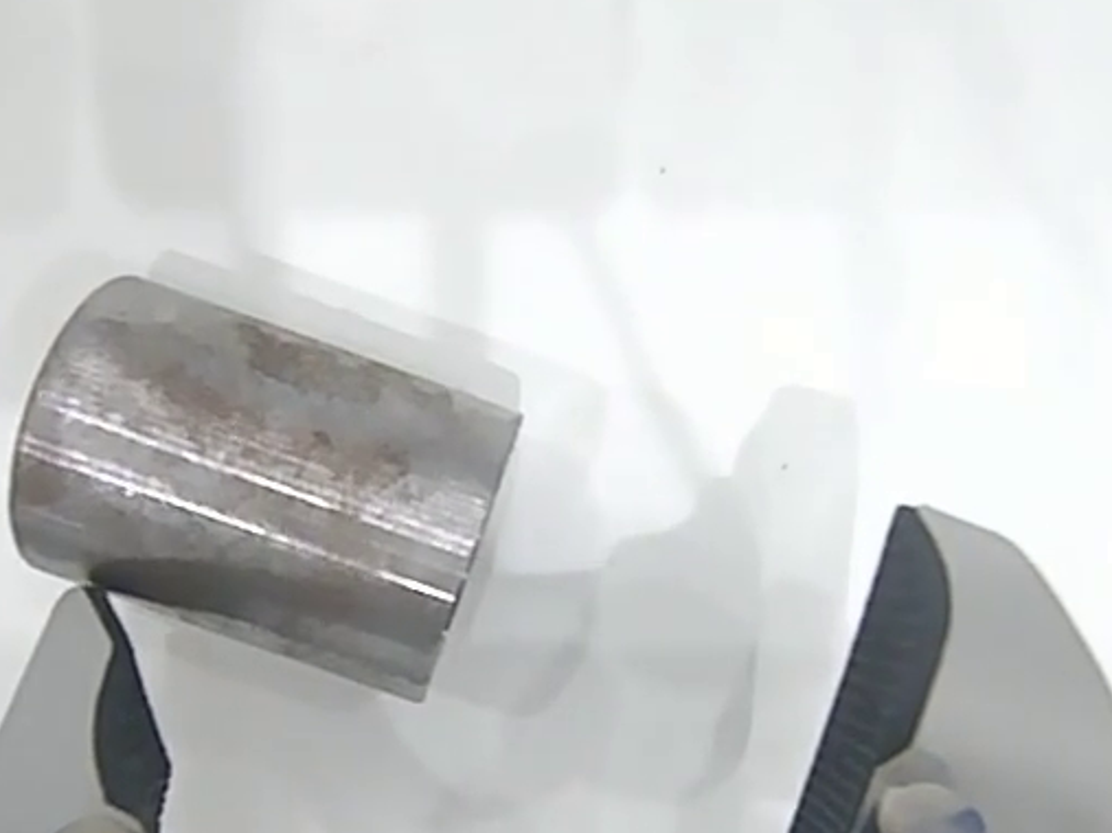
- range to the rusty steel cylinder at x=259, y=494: 4.6 inches
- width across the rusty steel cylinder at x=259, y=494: 1.4 inches
